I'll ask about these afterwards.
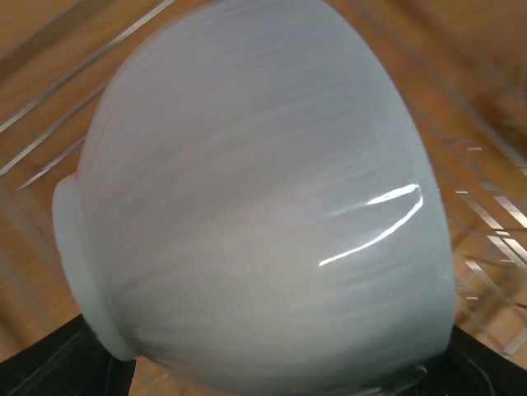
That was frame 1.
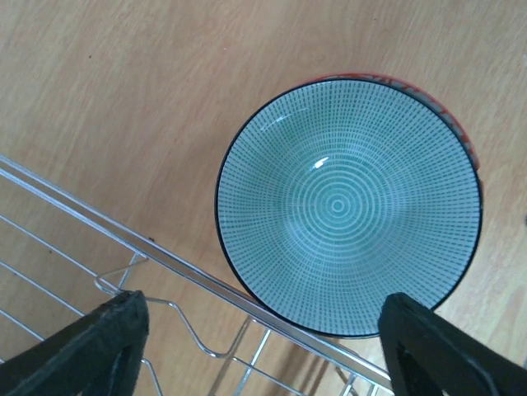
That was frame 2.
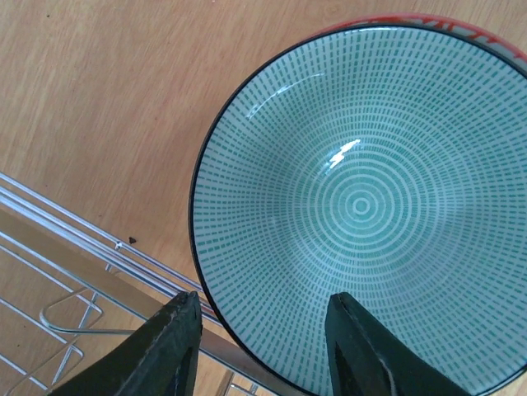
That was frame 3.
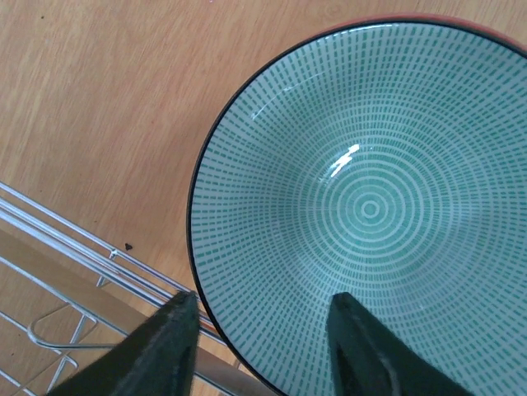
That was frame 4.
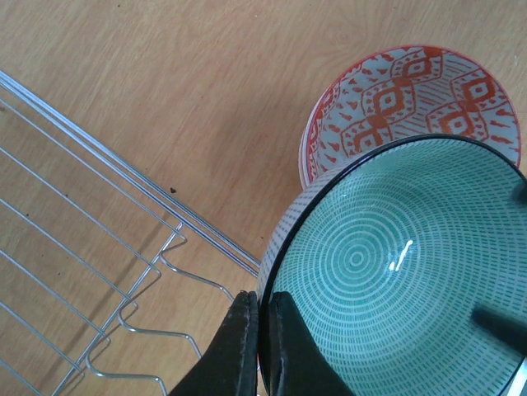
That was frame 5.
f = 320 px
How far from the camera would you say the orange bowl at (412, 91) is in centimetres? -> approx. 20.5 cm
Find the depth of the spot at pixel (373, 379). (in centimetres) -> approx. 13.4 cm
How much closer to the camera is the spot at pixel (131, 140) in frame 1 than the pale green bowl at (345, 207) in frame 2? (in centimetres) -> 11.9 cm
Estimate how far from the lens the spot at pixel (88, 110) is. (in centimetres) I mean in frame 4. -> approx. 21.9 cm
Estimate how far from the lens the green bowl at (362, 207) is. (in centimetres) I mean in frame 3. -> approx. 13.7 cm
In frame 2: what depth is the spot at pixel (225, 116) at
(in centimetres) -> approx. 26.6 cm
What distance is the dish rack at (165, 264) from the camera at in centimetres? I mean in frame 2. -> approx. 14.7 cm
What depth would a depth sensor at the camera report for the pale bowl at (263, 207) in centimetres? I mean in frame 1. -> approx. 5.0 cm
